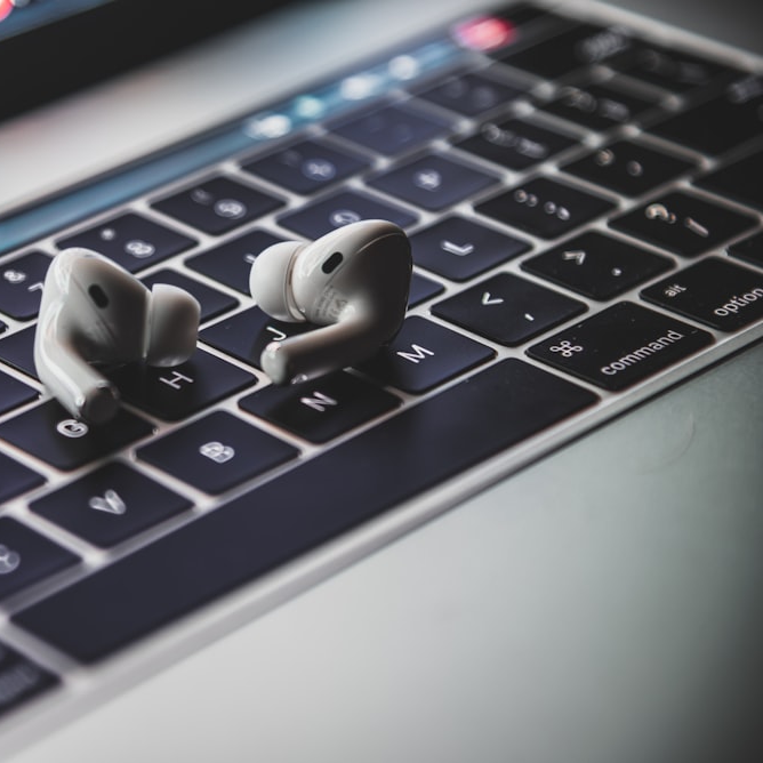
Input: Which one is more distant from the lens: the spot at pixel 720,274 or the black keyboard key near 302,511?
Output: I'd go with the spot at pixel 720,274.
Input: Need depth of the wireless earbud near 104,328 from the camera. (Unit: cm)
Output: About 32.2cm from the camera.
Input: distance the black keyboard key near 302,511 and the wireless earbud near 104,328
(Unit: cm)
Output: Roughly 3.9cm.
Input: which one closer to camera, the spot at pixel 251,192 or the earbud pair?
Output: The earbud pair is closest.
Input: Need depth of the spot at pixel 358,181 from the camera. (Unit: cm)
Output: 39.1cm.
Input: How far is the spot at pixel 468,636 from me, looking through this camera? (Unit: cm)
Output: 29.4cm from the camera.
